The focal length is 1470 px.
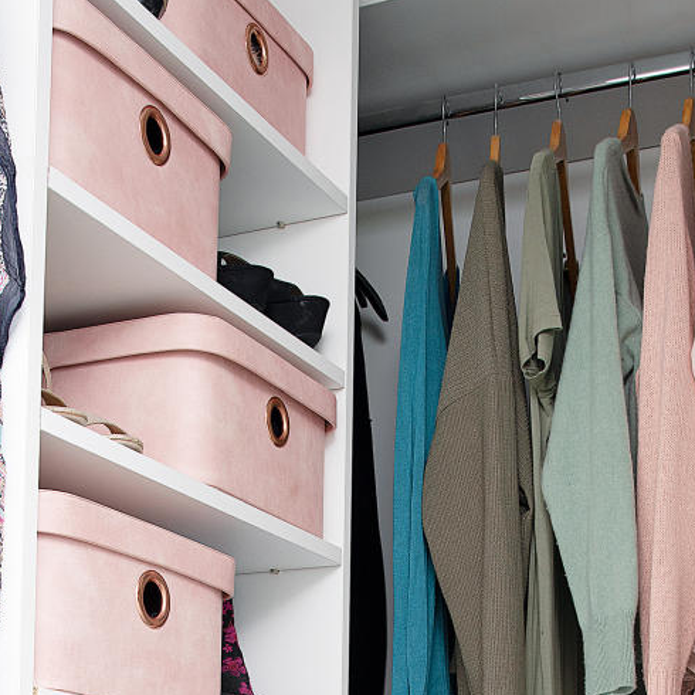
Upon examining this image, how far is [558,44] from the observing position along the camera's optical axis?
2.20 meters

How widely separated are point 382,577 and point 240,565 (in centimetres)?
39

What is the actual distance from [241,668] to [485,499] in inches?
16.5

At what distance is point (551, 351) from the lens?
6.13 feet

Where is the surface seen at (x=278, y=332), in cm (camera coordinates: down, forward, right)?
(-2, 170, -8)

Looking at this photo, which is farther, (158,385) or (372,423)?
(372,423)

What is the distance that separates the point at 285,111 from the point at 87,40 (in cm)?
50

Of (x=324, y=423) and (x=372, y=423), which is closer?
(x=324, y=423)

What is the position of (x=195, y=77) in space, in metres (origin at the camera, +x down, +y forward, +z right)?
(-0.29, 1.62, -0.16)

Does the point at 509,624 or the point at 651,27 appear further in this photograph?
the point at 651,27

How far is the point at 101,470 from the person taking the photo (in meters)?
1.38

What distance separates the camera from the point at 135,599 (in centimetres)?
135

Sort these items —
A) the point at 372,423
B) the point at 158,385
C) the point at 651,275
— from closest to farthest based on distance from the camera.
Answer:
the point at 158,385, the point at 651,275, the point at 372,423

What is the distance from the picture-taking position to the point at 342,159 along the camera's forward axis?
6.25ft

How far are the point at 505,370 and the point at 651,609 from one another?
1.30ft

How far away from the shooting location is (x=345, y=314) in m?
1.86

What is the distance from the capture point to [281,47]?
1862mm

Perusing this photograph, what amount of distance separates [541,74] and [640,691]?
0.96 metres

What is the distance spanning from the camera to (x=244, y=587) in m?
1.81

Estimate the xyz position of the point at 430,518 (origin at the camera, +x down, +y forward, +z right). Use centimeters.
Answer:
(22, 188, 11)

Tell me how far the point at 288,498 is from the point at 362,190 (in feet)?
3.24

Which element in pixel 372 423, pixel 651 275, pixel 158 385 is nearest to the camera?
pixel 158 385

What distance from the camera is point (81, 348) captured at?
5.18ft
